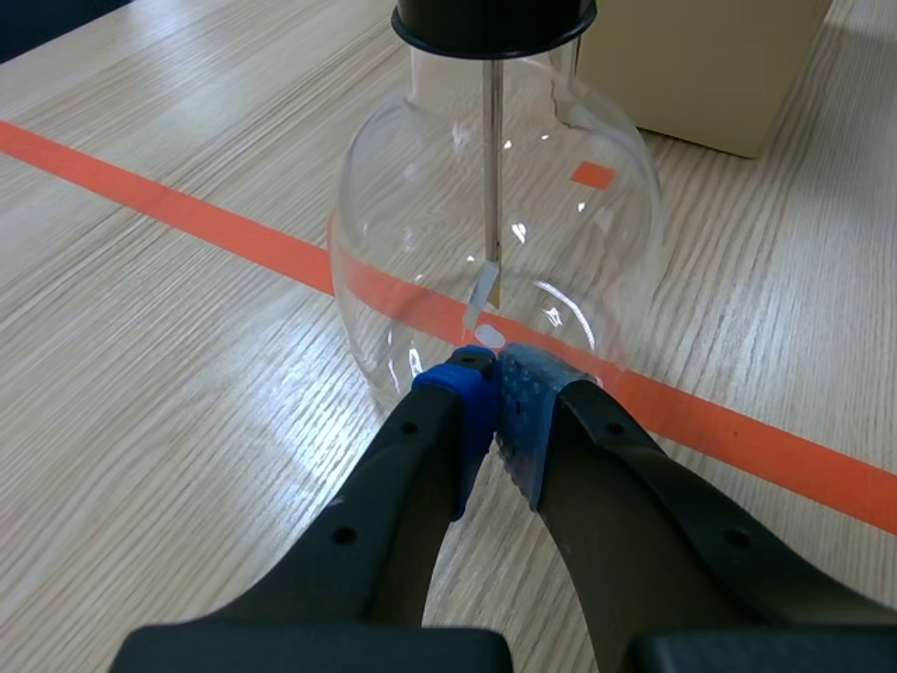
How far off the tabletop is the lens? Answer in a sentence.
The lens's height over the tabletop is 16.2 centimetres.
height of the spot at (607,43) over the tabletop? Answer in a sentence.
The spot at (607,43) is 3.9 centimetres above the tabletop.
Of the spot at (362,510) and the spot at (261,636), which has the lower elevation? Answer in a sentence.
Of the spot at (362,510) and the spot at (261,636), the spot at (362,510) is lower.
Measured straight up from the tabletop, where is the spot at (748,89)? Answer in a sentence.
Relative to the tabletop, the height of the spot at (748,89) is 3.2 centimetres.
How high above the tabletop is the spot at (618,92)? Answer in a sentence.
Relative to the tabletop, the height of the spot at (618,92) is 1.7 centimetres.
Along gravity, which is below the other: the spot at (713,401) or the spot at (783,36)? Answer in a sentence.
Of the spot at (713,401) and the spot at (783,36), the spot at (713,401) is lower.
